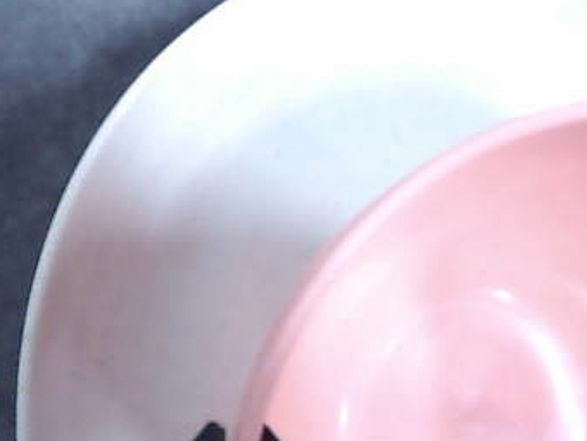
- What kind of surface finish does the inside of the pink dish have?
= Smooth and shiny
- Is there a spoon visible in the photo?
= No, there isn't
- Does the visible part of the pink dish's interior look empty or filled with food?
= The visible part of its interior looks empty.
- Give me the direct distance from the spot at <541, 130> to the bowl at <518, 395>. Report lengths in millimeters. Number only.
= 69
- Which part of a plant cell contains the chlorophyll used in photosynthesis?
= Chlorophyll is found in the chloroplasts.
